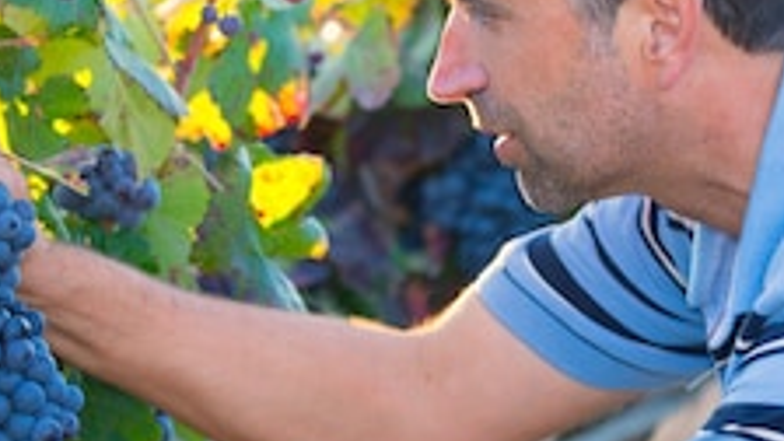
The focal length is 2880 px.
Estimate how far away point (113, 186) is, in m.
2.570
